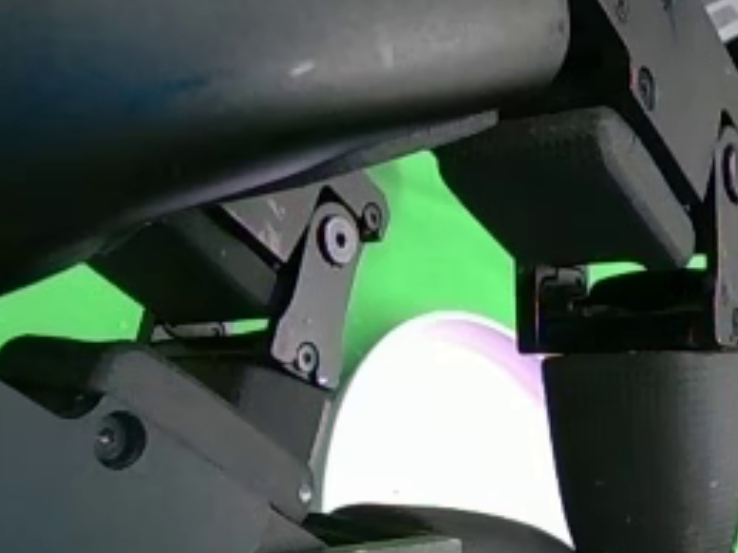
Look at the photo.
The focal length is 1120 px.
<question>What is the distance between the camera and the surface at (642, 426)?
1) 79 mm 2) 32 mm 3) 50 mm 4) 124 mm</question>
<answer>4</answer>
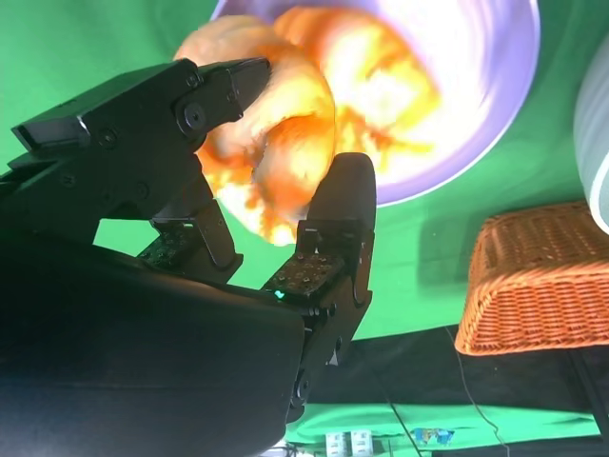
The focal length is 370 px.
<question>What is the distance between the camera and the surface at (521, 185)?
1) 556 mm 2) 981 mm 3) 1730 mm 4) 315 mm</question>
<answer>4</answer>
